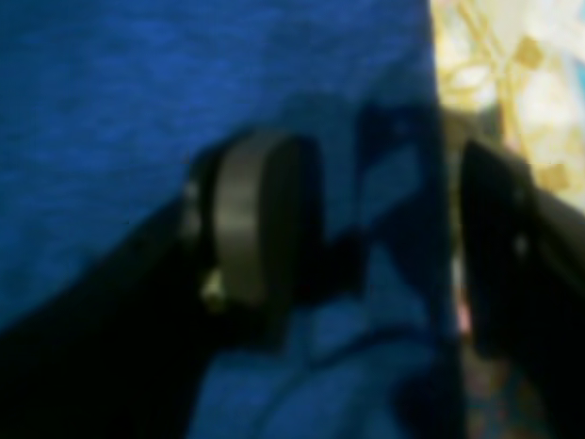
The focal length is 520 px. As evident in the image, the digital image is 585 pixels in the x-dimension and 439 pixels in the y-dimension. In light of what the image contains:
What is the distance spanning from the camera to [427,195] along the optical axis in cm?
12.2

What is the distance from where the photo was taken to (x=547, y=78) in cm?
11.6

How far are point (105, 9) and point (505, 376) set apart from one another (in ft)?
0.42

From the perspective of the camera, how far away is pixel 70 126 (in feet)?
0.41

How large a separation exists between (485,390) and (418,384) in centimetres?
1.8

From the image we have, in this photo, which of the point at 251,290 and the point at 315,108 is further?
the point at 315,108

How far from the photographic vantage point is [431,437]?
0.13 meters

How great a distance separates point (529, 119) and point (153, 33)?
9.1 cm

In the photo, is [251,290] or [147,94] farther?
[147,94]

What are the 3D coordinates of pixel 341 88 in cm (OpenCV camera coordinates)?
(1.2, -3.1, 12.0)

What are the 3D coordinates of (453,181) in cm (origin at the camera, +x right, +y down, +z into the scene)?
(3.9, -0.9, 12.1)

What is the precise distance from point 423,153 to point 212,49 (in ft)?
0.18

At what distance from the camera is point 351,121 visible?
0.396 ft

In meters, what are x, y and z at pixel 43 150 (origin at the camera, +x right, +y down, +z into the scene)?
(-0.056, -0.016, 0.128)

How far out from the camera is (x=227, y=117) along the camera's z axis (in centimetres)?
12.3

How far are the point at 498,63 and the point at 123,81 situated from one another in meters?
0.09

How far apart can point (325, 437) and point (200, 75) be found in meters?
0.09

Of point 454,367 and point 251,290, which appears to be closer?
point 251,290

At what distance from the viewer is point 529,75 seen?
4.59 inches

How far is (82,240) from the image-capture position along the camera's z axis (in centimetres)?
13.1

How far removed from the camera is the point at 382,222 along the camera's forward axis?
4.86 inches
